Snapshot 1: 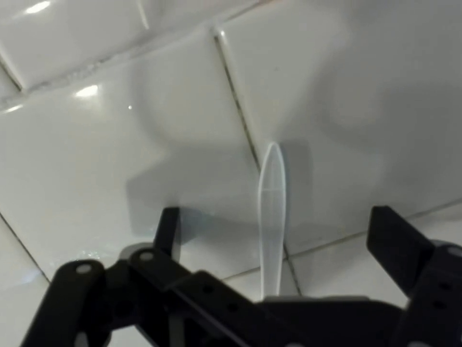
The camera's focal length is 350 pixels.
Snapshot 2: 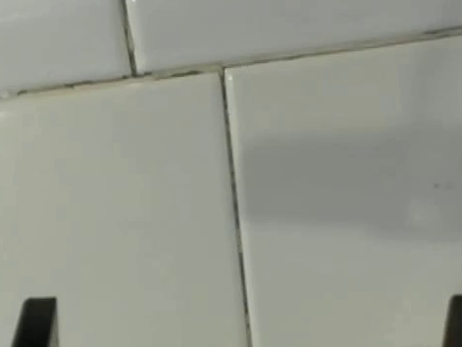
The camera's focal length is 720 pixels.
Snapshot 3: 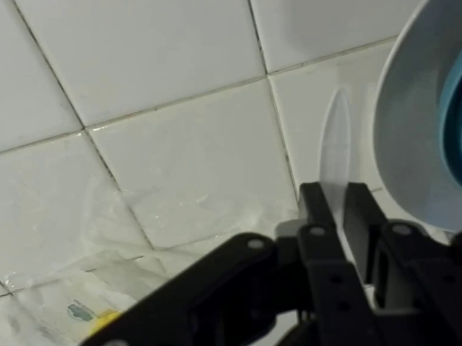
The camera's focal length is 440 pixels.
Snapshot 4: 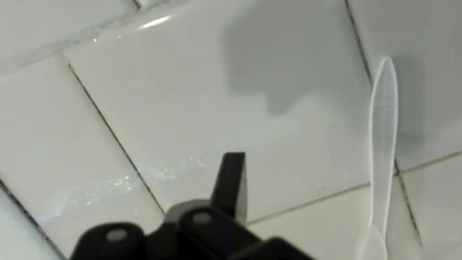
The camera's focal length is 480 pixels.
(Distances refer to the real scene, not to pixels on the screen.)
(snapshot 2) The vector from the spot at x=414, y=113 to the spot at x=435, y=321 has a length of 3.0 inches.
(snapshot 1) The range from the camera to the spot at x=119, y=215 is 6.0 inches.
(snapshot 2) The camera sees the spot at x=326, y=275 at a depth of 10.5 inches.
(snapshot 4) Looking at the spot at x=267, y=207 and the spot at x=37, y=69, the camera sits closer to the spot at x=37, y=69.
